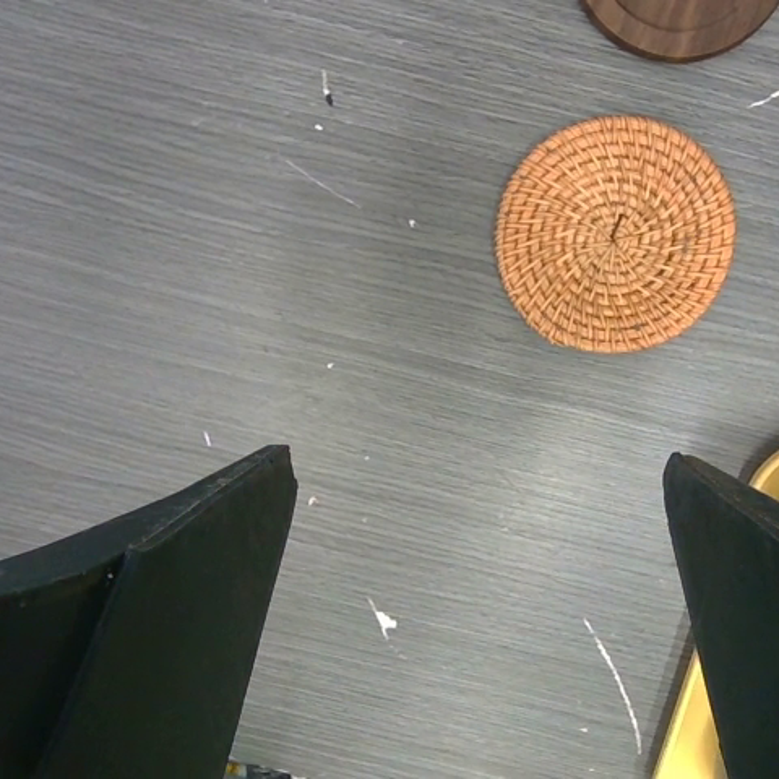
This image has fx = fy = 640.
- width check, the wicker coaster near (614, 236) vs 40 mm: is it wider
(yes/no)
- yes
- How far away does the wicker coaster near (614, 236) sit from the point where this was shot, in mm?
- 264 mm
